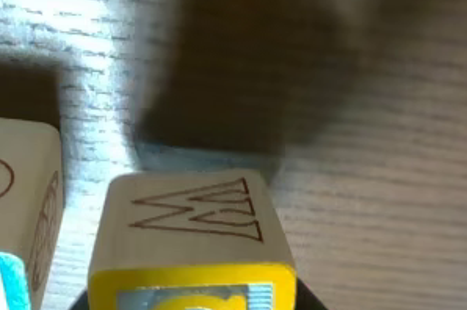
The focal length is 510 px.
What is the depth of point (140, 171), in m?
0.109
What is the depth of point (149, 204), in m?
0.091
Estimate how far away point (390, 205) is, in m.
0.115
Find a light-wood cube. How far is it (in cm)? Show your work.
Position in the image: (193, 271)
Endpoints: (89, 298), (293, 291)
Size in the image = √((293 − 89)² + (298 − 291)²) = 204 px
Actual size ≈ 3.1 cm
Distance from the camera = focal length × actual size ÷ size in the image = 510 × 3.1 ÷ 204 = 7.8 cm
